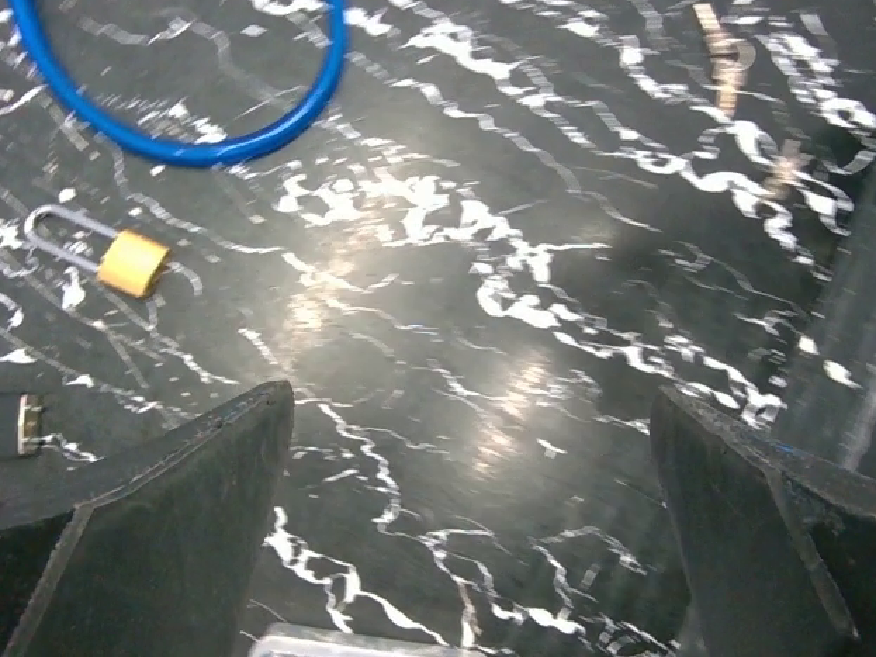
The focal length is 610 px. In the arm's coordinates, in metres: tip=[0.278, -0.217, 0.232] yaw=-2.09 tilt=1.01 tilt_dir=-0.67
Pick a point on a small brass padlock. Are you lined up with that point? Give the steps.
Small brass padlock: pixel (127, 270)
Going straight down, the gripper lands at: (387, 395)
Gap right in the picture ~ -0.142 m
Gap up in the picture ~ 0.066 m
Picture right, in the arm's axes = (cos(yaw), sin(yaw)) = (cos(-2.09), sin(-2.09)) = (-0.496, -0.868)
Picture up, in the arm's axes = (-sin(yaw), cos(yaw)) = (0.868, -0.496)
Move = gap right * picture right + gap up * picture up = -0.142 * (-0.496, -0.868) + 0.066 * (0.868, -0.496) = (0.128, 0.091) m
Target = tip + move = (0.278, -0.217) + (0.128, 0.091) = (0.406, -0.126) m
Length of the move = sqrt(0.128**2 + 0.091**2) = 0.157 m
Lined up (within 0.02 m)? 0.157 >= 0.02, so no
